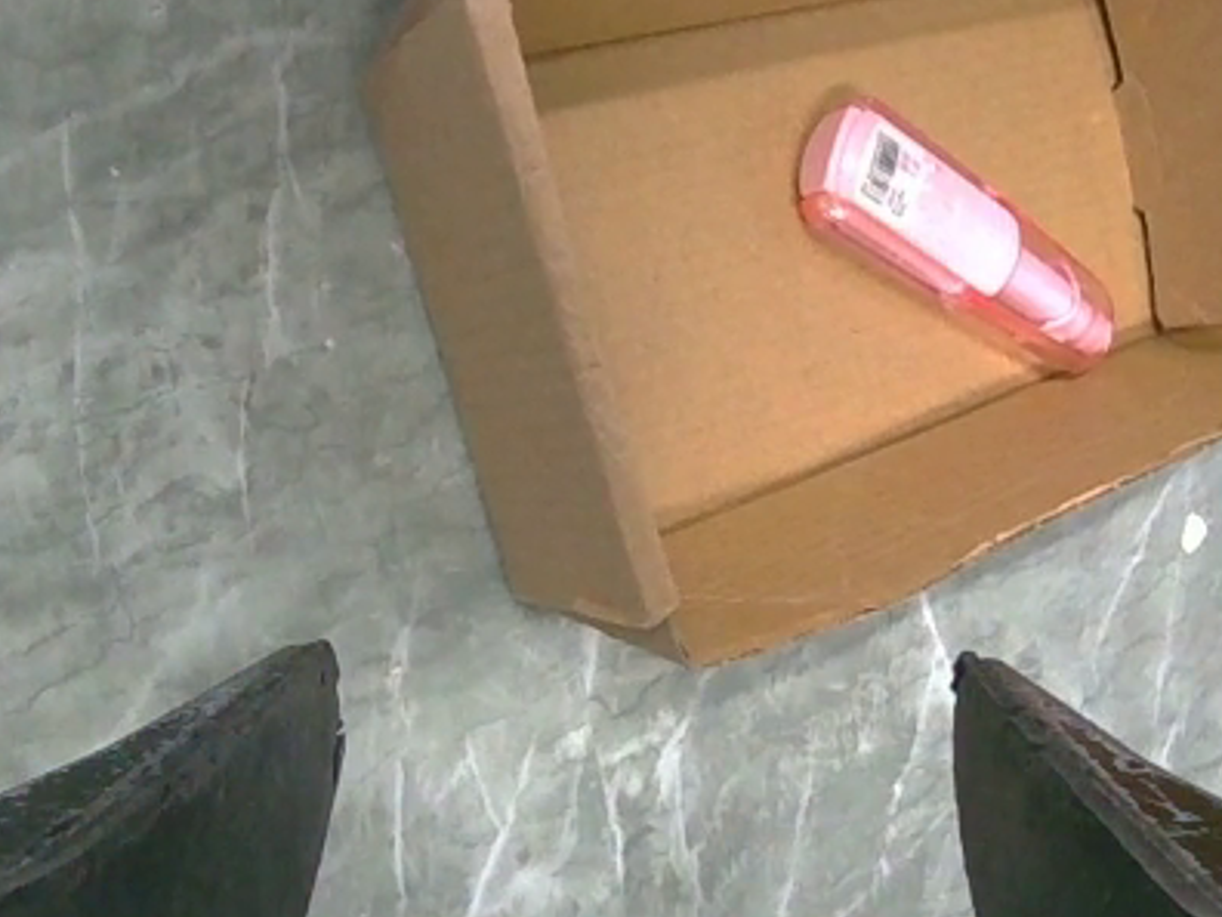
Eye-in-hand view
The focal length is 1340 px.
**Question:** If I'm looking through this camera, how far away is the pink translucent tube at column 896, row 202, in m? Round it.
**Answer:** Roughly 0.26 metres.

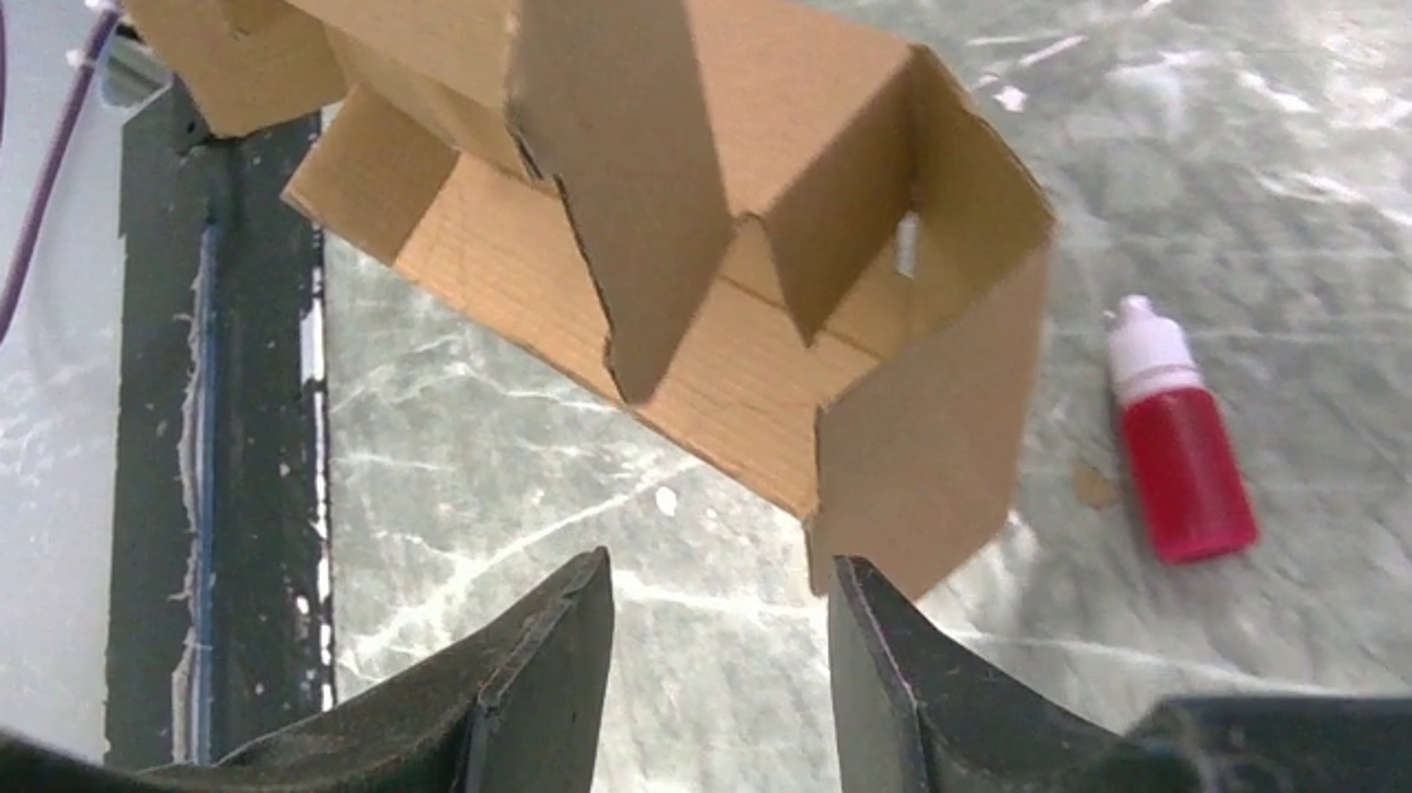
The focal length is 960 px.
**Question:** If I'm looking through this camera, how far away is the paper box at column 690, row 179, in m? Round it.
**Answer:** Roughly 0.13 metres.

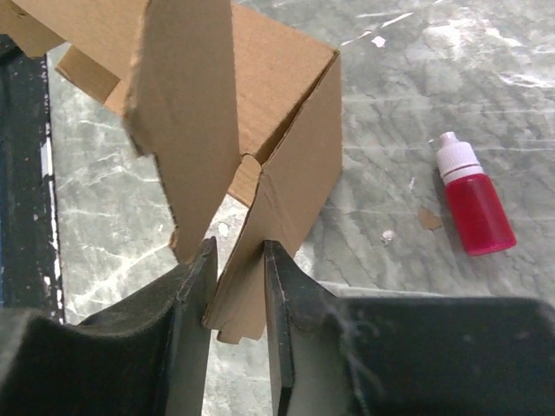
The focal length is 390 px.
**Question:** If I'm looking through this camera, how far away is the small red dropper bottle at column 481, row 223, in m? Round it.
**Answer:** Roughly 0.17 metres.

